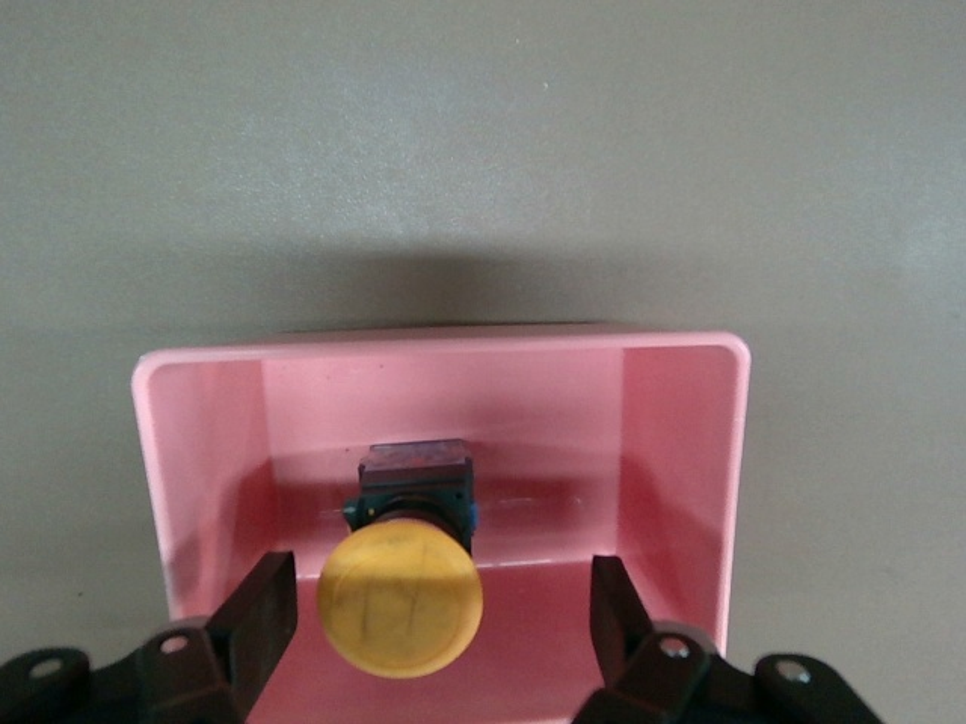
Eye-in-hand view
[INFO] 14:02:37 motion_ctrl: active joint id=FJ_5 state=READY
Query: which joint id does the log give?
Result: The joint id in the log is FJ_5.
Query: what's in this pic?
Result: A pink plastic bin on a plain grey surface with a yellow-capped push button inside it, and two black gripper fingers reaching in from the bottom edge.
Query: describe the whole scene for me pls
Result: A pink rectangular bin sits on a plain grey-beige surface, partly cut off by the bottom of the frame. Inside it is a part with a round yellow cap and a dark body. Black gripper fingers with visible screws come in from the lower left and lower right.
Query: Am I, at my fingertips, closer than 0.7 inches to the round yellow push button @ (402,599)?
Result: no
